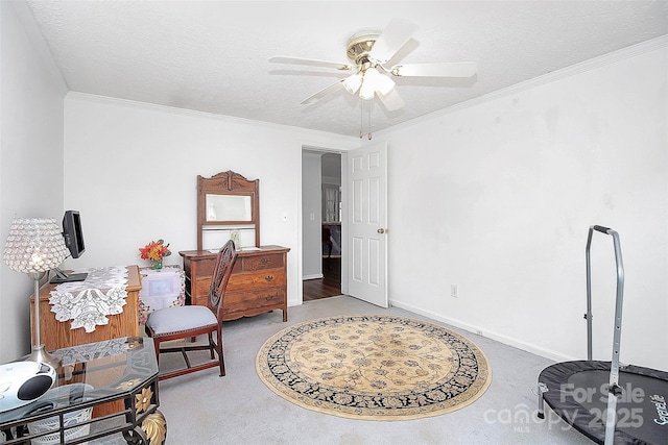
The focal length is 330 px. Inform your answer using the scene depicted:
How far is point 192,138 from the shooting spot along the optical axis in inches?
144

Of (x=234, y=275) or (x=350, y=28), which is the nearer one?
(x=350, y=28)

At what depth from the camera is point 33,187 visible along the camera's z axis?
2.09 meters

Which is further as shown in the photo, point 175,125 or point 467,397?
point 175,125

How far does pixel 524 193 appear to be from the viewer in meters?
2.94

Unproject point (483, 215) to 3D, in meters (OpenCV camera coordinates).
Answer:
(1.50, -0.07, 3.28)

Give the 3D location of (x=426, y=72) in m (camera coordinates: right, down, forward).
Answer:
(0.55, -0.89, 1.94)

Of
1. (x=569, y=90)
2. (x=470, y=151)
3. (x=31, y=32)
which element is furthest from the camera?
(x=470, y=151)

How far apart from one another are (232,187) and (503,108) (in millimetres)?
2975

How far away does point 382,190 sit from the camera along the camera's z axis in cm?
422

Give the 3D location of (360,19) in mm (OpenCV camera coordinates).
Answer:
(155, -1183, 1901)

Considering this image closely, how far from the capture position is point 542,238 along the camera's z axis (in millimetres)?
2818

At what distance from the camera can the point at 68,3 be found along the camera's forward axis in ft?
5.84

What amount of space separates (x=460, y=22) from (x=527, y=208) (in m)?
1.74

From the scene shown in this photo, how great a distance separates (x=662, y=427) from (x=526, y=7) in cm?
224

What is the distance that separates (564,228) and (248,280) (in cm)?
300

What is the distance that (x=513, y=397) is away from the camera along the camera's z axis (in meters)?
2.20

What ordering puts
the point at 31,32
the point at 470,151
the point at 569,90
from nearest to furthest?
the point at 31,32
the point at 569,90
the point at 470,151

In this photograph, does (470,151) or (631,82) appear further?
(470,151)

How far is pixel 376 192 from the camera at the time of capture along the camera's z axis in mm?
4336

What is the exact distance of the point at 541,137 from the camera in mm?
2801

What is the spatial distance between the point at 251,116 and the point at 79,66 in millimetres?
1645

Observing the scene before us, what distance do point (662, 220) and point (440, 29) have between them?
1.97 meters
